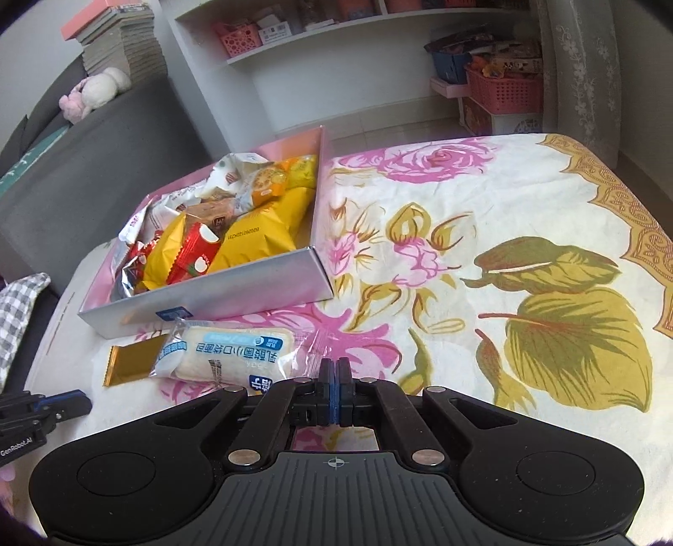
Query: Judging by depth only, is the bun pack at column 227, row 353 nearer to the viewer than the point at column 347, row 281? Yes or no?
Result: yes
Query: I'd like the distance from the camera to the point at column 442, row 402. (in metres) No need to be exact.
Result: 0.08 m
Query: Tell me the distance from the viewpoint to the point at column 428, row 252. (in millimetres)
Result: 212 mm
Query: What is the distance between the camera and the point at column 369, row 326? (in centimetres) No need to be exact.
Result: 19 cm
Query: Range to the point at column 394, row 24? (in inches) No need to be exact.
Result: 29 in
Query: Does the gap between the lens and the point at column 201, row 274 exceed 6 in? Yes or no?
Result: yes
